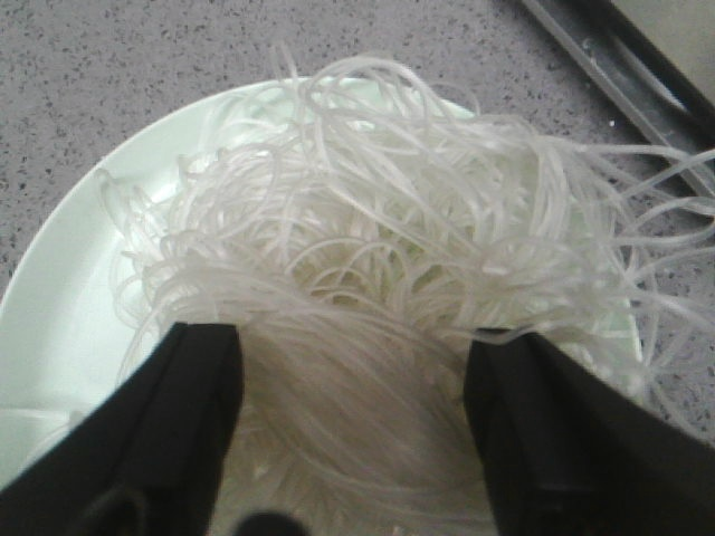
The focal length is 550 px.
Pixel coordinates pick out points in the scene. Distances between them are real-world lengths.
### how far is it point column 36, row 97 to point column 215, row 364
About 17.7cm.

### how far is it point column 221, row 238 to point column 93, row 333
About 6.0cm.

### how far is it point column 388, row 209 to point column 121, row 313
About 9.5cm.

### distance camera point column 121, row 313
I'd estimate 17.6cm.

### Can you see whether point column 93, row 333 or point column 221, row 238 is farther from the camera?
The more distant is point column 93, row 333.

### camera to point column 388, row 209 distance pls
I'd say 14.7cm.

### how far away is point column 36, row 97 from the camera in this shot
Roughly 21.8cm from the viewpoint.

### Is point column 666, row 476 more distant from the camera than 3cm?
Yes.

